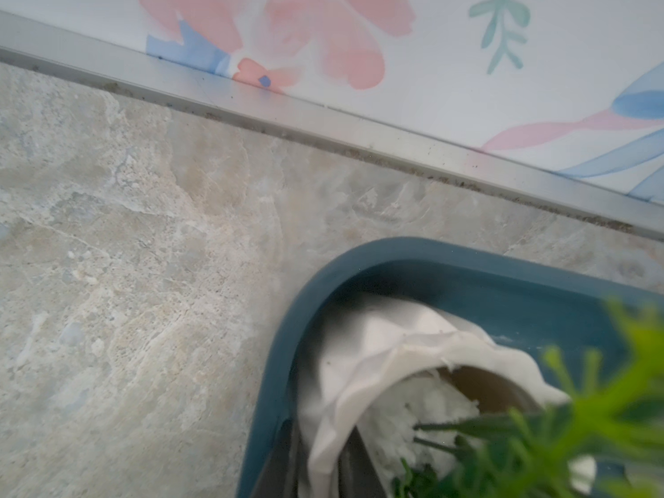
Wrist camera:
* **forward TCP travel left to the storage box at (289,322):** 1.8 cm
